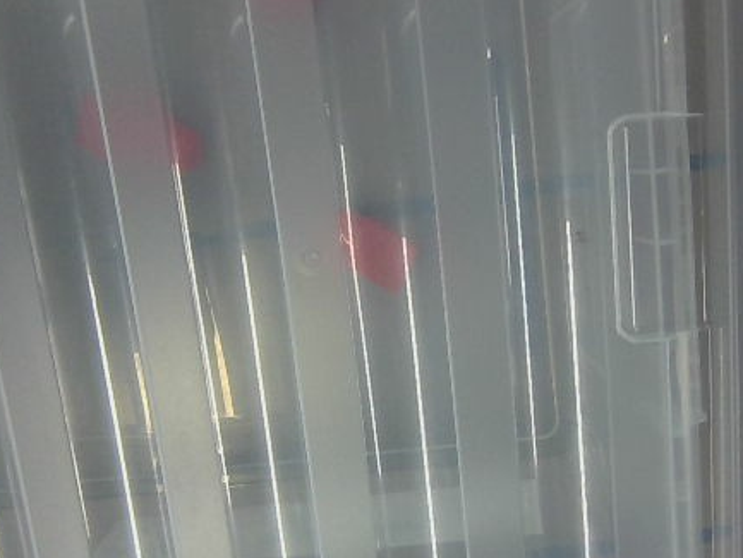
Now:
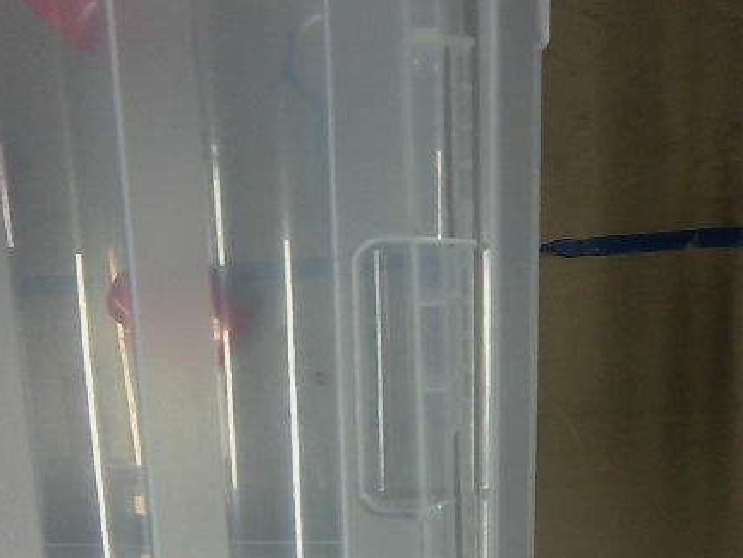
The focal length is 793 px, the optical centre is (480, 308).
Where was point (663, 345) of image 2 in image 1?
out of view
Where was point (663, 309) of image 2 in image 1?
out of view
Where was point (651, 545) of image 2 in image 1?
out of view
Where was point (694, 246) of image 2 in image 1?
out of view
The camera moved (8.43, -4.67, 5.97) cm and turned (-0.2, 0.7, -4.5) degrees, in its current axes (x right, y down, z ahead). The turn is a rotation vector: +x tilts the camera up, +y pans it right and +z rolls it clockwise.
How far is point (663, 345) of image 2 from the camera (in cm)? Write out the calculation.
In image 1: out of view, so can't triangulate
Depth by eye ≈ 42.1 cm
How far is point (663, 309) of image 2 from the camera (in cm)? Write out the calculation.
In image 1: out of view, so can't triangulate
Depth by eye ≈ 41.7 cm
